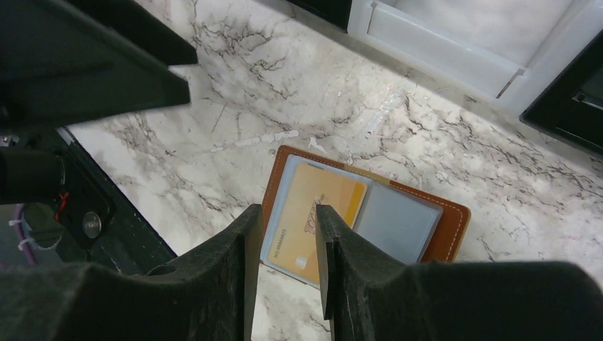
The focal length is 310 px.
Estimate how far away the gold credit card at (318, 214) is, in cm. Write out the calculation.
Real span ≈ 8.7 cm
Edges: (296, 274), (334, 171)
Apparent span = √((334 - 296)² + (274 - 171)²) = 110 px
Distance = focal length · real span / apparent span = 310 · 8.7 / 110 = 24.5 cm
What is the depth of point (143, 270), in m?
0.325
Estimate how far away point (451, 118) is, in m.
0.215
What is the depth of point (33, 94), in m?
0.131
